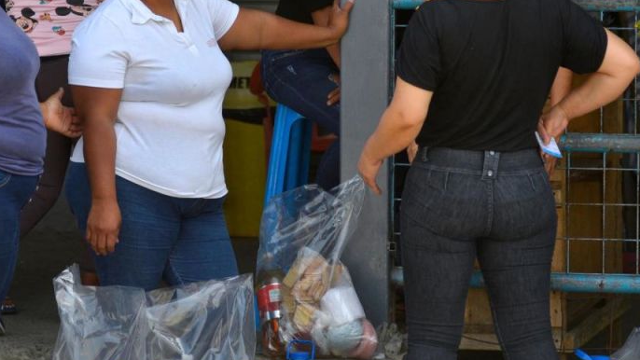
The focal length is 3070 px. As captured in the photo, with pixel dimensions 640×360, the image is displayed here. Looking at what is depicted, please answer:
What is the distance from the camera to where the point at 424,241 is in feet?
27.5

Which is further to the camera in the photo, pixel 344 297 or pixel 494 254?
pixel 344 297

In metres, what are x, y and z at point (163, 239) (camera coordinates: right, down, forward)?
(-0.49, 0.19, 9.62)

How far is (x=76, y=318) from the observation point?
9.28 metres

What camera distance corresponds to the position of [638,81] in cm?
1369

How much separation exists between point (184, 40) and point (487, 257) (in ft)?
4.57

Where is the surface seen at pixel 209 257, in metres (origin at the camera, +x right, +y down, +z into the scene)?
(-0.36, 0.25, 9.92)

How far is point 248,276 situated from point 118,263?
0.43 m

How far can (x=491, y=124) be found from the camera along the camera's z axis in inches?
323

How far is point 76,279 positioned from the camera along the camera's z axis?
374 inches

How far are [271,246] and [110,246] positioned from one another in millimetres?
807

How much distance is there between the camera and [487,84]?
26.7 feet

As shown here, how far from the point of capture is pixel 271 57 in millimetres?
10655

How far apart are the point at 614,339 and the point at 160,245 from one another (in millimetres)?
2619

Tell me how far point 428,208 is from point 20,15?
2.78m

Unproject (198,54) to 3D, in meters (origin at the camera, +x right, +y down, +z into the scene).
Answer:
(-0.37, -0.38, 9.40)

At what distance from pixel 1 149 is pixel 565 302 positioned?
2.29m

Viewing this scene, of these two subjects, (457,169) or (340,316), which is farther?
(340,316)

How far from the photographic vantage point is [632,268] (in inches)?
493

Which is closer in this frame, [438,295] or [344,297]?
[438,295]

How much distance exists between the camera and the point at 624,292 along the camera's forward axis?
9.82 metres
